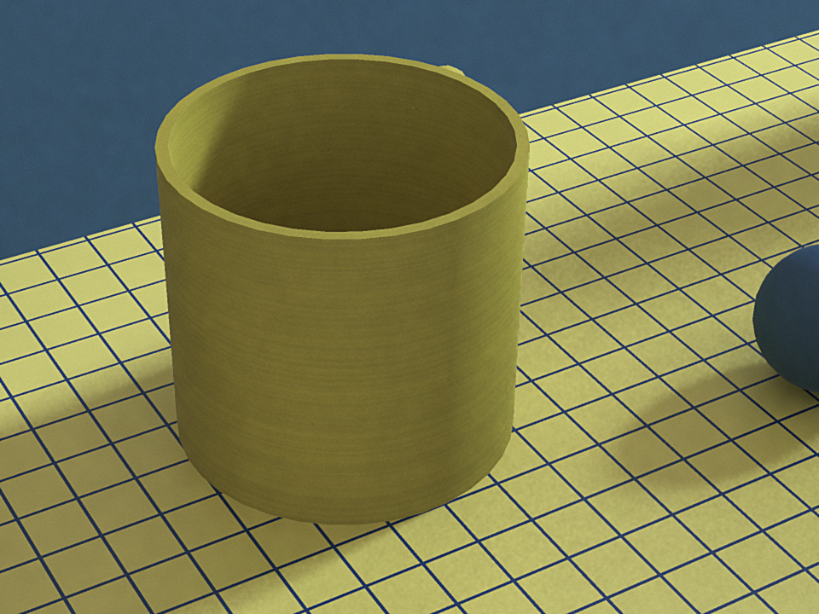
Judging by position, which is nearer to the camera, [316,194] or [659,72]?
[316,194]

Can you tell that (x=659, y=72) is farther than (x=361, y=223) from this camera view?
Yes

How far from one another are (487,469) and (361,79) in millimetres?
105

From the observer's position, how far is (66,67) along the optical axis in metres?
0.886

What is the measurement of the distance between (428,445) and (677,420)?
0.257 ft

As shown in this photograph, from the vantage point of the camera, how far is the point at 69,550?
1.361 ft

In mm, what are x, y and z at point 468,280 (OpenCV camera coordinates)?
(13, -6, 396)

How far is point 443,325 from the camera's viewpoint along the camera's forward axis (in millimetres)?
398

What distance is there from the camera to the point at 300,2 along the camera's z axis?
0.939 metres

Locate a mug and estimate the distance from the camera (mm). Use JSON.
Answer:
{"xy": [343, 321], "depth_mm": 389}

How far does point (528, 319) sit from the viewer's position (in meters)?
0.495

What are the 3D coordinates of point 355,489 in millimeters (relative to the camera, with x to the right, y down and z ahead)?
(-13, 44, 417)

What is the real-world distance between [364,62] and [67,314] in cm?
11.7

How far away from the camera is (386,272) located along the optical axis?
38.3cm

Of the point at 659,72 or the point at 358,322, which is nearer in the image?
the point at 358,322

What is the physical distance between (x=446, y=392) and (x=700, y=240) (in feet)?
0.491

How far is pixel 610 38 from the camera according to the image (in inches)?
42.11

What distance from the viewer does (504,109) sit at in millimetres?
425
